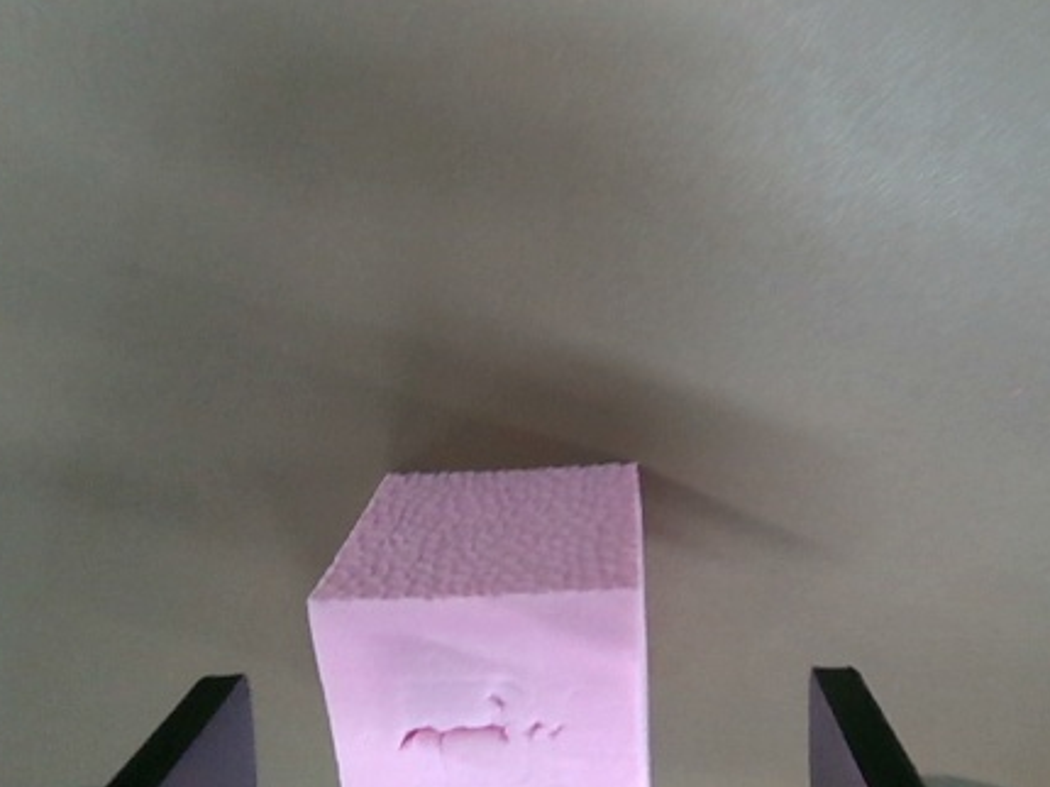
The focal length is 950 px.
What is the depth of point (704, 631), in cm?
22.8
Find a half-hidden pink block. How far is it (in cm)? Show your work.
Position in the image: (477, 609)
Edge pixels: (324, 683), (646, 669)
Span in the image = √((646 - 324)² + (683 - 669)²) = 322 px
Actual span ≈ 5.4 cm
Distance from the camera = focal length · actual span / span in the image = 950 · 5.4 / 322 = 15.9 cm
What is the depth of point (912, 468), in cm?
21.6
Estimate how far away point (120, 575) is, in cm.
23.0
